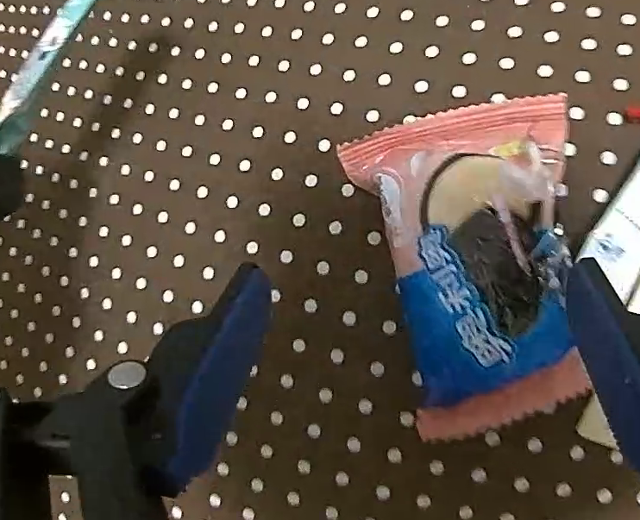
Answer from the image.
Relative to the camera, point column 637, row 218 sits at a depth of 4.7 in.
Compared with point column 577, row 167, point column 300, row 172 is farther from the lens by 1.0 in.
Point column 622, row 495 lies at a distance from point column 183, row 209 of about 6.2 in.
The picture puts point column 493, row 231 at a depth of 4.8 in.
